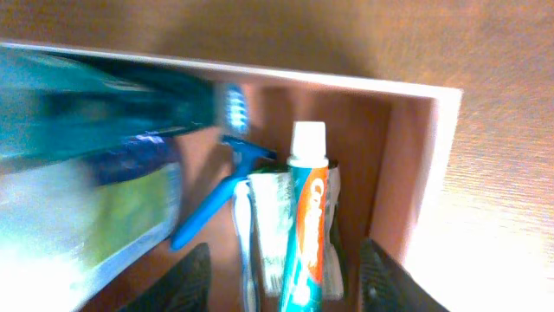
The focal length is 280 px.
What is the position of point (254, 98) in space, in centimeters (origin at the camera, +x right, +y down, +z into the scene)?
(-1.4, -4.0, 19.7)

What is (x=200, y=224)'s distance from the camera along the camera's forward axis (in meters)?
0.206

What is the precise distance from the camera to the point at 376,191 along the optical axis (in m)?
0.192

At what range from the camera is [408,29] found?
17.5 cm

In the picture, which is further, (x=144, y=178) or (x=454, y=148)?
(x=454, y=148)

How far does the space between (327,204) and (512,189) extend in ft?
0.402

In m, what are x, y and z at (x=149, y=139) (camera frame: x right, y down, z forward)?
(-0.077, -0.010, 0.172)

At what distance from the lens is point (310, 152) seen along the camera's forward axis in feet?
0.482

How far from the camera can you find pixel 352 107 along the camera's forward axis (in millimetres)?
187

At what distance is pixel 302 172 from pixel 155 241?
0.112m

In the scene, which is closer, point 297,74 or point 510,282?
point 297,74

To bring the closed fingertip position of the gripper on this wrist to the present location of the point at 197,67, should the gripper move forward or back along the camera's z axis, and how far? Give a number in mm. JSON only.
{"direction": "forward", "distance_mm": 28}

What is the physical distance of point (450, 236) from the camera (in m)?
0.190

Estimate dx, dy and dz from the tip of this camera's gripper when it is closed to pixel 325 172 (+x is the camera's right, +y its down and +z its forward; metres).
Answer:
(0.028, -0.025, 0.055)

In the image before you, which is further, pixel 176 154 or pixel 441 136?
pixel 176 154

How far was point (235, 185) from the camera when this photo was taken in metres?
0.188

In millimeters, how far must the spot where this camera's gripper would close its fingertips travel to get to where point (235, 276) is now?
145

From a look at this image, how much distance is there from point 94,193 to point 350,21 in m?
0.176

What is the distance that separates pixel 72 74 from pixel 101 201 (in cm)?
6.0

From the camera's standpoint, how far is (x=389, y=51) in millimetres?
179

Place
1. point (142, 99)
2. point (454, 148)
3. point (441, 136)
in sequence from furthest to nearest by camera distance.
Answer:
point (454, 148) → point (142, 99) → point (441, 136)

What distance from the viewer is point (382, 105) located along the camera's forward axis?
182 millimetres

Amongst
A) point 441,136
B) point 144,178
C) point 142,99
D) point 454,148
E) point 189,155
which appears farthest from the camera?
point 189,155

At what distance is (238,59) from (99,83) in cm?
10.7

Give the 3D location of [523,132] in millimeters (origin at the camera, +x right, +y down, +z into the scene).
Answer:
(155, -14, 173)

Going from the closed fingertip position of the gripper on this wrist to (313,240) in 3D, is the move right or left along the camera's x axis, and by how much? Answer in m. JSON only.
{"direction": "right", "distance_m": 0.022}

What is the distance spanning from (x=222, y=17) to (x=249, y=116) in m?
0.071
